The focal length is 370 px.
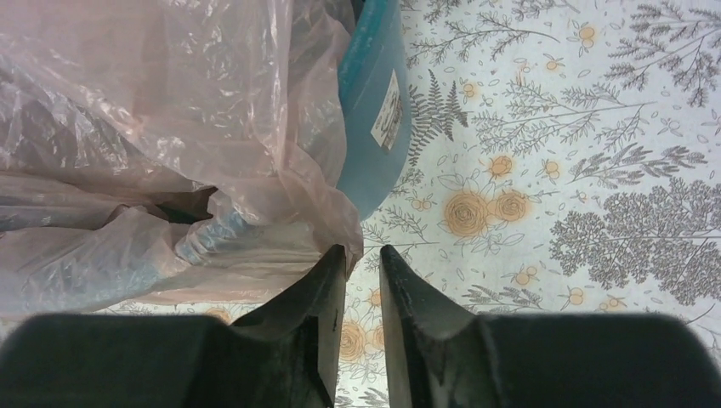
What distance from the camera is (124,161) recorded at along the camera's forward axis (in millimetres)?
202

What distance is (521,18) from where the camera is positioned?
355 mm

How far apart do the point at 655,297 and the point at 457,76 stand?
266 millimetres

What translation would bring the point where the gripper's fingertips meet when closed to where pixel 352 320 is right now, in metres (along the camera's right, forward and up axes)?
(-0.011, 0.218, -0.094)

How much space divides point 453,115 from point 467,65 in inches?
2.02

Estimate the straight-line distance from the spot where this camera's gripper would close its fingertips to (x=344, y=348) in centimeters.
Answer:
25.0

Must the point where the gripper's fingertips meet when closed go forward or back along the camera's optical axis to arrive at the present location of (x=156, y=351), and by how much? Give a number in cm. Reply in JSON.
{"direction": "back", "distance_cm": 11.3}

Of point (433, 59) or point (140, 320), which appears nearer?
point (140, 320)

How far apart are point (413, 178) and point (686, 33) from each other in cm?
27.1

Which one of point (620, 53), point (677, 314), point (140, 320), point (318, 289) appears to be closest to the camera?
point (140, 320)

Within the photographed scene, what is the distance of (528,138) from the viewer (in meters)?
0.345

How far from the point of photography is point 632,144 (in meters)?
0.325

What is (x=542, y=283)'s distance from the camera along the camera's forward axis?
13.08 inches

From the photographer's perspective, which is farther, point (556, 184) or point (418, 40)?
point (418, 40)

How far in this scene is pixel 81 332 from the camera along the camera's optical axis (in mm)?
32

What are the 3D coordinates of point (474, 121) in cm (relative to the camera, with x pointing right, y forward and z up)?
(10.8, 35.7, 8.4)

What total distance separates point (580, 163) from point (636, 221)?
0.068 m

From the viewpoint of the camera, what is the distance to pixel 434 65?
370mm

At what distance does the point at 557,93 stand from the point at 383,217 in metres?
0.202

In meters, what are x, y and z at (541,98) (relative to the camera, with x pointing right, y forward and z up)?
(0.168, 0.346, 0.104)

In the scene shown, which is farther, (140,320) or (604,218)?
(604,218)

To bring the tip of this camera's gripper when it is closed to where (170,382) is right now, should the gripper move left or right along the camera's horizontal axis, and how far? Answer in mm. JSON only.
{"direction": "left", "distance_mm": 19}

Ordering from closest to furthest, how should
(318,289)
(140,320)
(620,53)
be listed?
(140,320)
(318,289)
(620,53)

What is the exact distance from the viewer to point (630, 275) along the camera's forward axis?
0.317 m

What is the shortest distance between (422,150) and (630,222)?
0.642ft

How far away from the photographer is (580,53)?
341mm

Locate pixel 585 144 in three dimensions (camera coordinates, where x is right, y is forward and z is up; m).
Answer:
(0.203, 0.334, 0.058)
